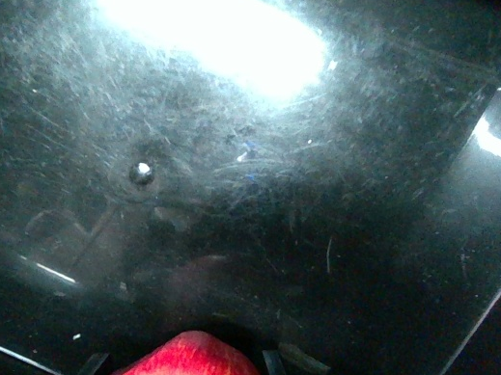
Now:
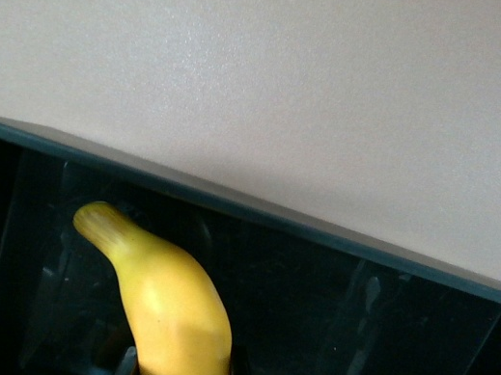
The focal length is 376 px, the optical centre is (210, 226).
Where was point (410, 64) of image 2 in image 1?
out of view
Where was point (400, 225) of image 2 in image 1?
out of view
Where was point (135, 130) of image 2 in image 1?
out of view
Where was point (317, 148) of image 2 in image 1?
out of view
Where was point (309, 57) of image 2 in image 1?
out of view
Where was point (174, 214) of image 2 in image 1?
out of view
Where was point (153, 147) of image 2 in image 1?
out of view
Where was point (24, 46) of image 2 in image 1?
out of view
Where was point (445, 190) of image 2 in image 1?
out of view
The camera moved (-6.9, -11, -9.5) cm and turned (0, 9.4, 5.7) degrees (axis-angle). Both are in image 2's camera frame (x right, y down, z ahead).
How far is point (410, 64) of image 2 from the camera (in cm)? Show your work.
In image 1: out of view, so can't triangulate
Depth by eye ≈ 19.3 cm
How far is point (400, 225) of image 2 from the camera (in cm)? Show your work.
In image 1: out of view, so can't triangulate
Depth by eye ≈ 21.8 cm
